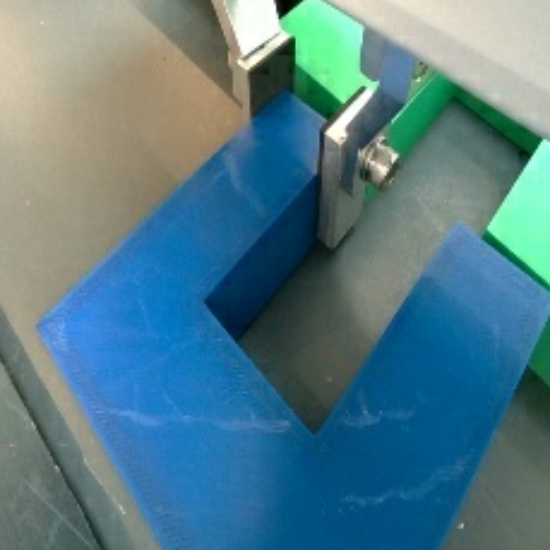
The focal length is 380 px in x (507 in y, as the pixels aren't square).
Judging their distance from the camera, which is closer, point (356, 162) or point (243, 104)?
point (356, 162)

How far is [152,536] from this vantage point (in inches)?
4.35

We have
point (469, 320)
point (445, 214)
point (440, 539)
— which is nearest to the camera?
point (440, 539)

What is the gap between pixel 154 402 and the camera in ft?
0.33

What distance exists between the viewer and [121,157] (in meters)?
0.17

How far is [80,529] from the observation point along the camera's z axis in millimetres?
104

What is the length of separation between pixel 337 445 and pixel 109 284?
0.08 meters

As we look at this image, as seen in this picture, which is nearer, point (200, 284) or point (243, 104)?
point (200, 284)

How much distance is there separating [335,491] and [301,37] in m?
0.13

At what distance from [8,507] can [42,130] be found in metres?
0.12

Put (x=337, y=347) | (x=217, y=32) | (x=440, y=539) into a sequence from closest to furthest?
(x=440, y=539)
(x=337, y=347)
(x=217, y=32)

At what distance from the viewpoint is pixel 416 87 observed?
14.1 cm

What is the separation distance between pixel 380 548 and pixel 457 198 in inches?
4.55

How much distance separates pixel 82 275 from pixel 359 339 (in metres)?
0.10

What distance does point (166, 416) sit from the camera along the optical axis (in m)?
0.10

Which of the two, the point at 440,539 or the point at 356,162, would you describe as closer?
the point at 440,539

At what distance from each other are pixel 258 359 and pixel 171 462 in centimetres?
4.4

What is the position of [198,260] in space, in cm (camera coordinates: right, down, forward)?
(-2.4, -0.3, 12.0)

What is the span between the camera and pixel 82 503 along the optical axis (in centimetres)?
11.3

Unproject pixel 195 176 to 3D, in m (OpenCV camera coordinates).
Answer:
(-0.028, -0.027, 0.134)

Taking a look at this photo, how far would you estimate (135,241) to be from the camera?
0.12 m

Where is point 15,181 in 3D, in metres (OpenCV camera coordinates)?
(-0.111, -0.030, 0.160)

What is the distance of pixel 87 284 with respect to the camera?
116 mm
